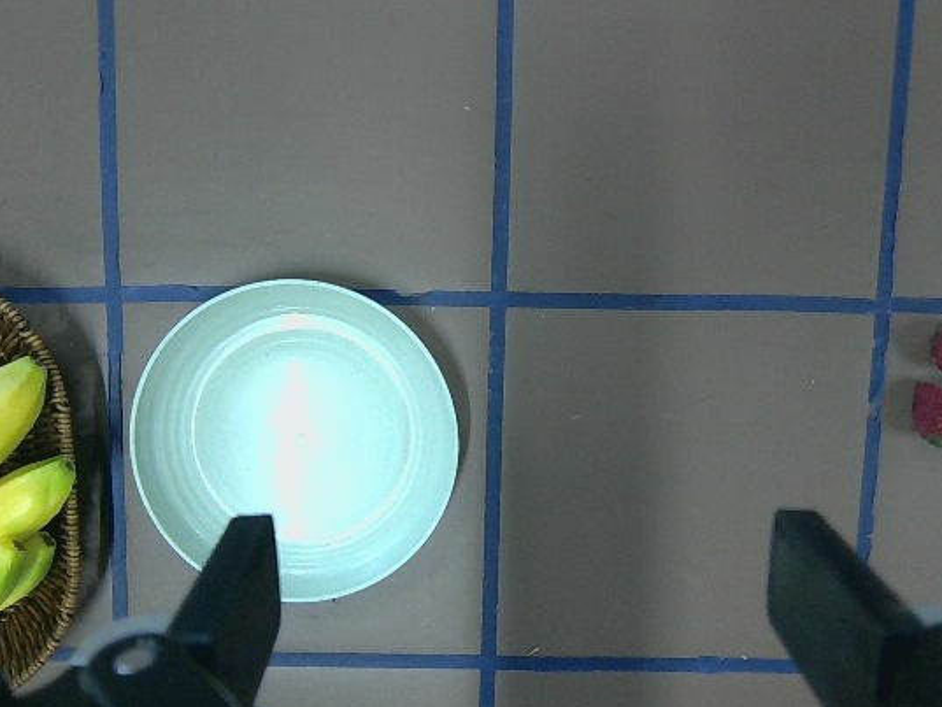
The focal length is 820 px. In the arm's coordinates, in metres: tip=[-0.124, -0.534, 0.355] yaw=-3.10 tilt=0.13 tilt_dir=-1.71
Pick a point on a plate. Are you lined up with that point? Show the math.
Plate: pixel (292, 404)
Spot straight below the gripper: (482, 348)
Error right in the picture ≈ -0.119 m
Error up in the picture ≈ -0.033 m
Picture right, in the arm's axes = (cos(yaw), sin(yaw)) = (cos(-3.10), sin(-3.10)) = (-0.999, -0.042)
Picture up, in the arm's axes = (-sin(yaw), cos(yaw)) = (0.042, -0.999)
Move = error right * picture right + error up * picture up = -0.119 * (-0.999, -0.042) + (-0.033) * (0.042, -0.999) = (0.117, 0.038) m
Target = tip + move = (-0.124, -0.534) + (0.117, 0.038) = (-0.007, -0.496) m
Length of the move = sqrt(0.117^2 + 0.038^2) = 0.123 m
Lined up (within 0.02 m)? 0.123 >= 0.02, so no
